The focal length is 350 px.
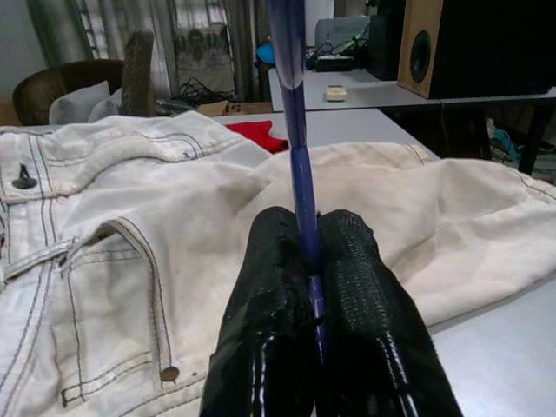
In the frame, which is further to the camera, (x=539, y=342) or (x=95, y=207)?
(x=95, y=207)

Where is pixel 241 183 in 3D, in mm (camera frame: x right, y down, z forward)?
(-28, -17, 261)

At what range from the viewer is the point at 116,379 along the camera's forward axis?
166 mm

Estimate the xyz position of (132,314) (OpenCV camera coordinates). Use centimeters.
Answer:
(-8.0, 5.9, 19.2)

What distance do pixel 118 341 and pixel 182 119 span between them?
0.23 metres

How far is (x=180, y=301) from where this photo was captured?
0.20 metres

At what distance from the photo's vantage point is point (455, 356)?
0.19 m

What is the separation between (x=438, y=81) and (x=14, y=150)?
2.547ft

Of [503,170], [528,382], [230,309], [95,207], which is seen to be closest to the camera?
[230,309]

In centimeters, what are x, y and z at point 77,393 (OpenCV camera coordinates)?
(-9.1, 8.4, 15.9)

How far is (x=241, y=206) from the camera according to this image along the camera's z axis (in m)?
0.26

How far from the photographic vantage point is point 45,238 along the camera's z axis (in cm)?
24.3

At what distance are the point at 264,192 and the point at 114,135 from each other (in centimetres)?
16.9

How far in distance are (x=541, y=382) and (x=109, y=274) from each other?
0.767ft

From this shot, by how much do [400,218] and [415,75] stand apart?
28.02 inches

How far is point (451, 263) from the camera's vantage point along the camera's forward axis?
9.83 inches

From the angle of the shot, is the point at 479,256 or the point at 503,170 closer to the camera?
the point at 479,256

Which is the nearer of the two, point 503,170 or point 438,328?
point 438,328

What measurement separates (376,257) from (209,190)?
7.35 inches

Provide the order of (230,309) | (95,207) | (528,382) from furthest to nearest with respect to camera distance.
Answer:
(95,207), (528,382), (230,309)

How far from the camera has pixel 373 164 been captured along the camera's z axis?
38.8cm

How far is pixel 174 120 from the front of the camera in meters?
0.35

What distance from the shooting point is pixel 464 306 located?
219 mm
